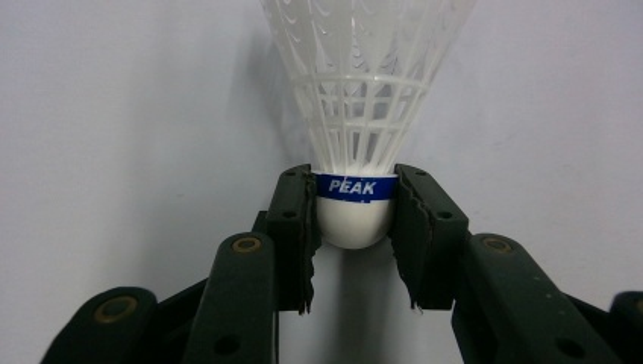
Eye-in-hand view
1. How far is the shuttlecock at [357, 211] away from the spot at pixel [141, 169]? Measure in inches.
3.3 in or so.
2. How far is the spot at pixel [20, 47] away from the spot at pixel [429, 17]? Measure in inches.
6.0 in or so.
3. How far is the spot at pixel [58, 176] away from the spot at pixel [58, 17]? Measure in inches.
2.5 in or so.
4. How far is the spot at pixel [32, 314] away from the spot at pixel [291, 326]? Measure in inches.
3.5 in or so.
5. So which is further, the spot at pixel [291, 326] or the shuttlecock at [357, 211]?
Probably the spot at pixel [291, 326].
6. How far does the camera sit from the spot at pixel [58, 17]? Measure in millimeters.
Looks like 129 mm.
